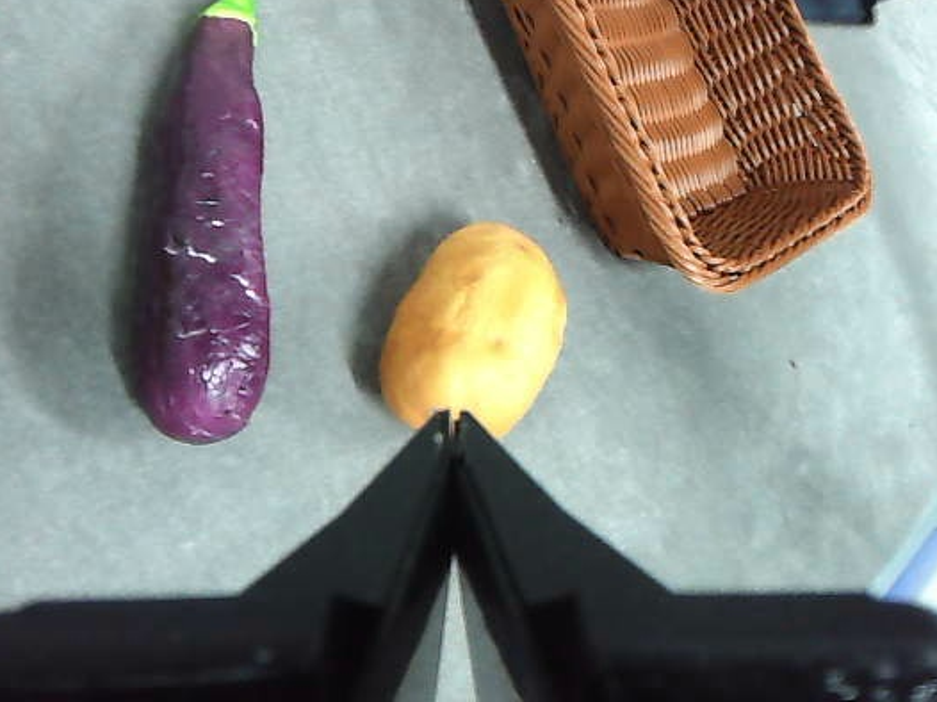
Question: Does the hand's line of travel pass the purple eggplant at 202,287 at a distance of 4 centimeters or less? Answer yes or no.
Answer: No.

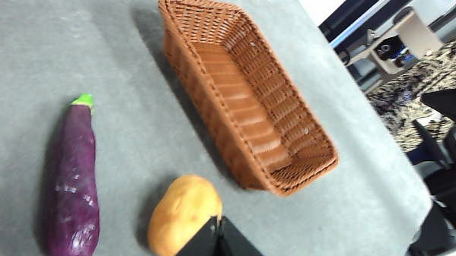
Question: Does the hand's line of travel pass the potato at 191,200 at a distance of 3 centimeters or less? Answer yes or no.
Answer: No.

